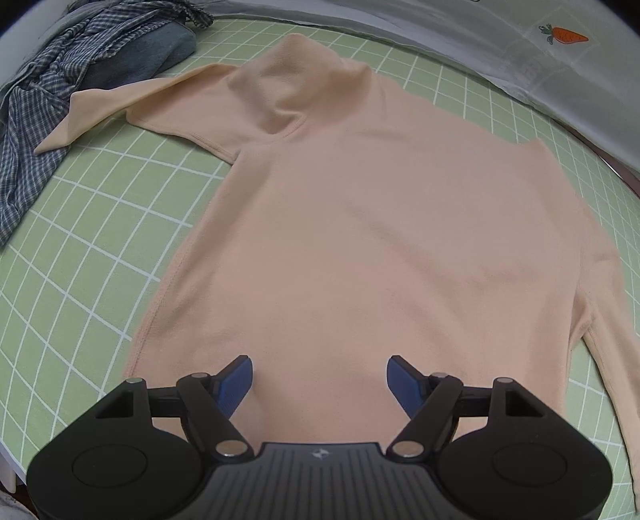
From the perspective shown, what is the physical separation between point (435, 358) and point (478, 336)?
0.039 metres

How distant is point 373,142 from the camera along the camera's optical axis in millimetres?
242

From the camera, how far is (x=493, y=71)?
296 millimetres

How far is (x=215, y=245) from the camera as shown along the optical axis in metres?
0.201

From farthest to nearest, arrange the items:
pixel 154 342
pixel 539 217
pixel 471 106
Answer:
pixel 471 106 → pixel 539 217 → pixel 154 342

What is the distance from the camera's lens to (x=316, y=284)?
198mm

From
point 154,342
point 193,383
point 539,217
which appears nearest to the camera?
point 193,383

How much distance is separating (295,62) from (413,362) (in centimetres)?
26.6

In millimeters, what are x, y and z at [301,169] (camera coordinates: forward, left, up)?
(226, 14, 99)

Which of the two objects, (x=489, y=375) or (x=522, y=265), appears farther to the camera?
(x=522, y=265)

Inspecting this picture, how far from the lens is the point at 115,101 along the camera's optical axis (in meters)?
0.206

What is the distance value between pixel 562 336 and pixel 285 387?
0.235m

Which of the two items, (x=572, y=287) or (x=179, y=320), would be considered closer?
(x=179, y=320)

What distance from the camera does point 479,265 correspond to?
21.0cm

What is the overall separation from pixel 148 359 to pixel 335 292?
0.444 ft

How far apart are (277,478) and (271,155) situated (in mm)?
236

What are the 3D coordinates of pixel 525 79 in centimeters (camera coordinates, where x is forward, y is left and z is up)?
(28.1, -31.3, 32.1)

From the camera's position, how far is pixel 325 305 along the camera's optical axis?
194mm

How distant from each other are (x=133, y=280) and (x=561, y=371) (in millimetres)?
353

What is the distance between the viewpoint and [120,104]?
0.210m

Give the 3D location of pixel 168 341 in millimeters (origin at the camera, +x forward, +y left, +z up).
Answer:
(179, 100, -34)

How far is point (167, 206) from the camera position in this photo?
210 mm

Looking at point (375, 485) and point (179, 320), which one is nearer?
point (375, 485)
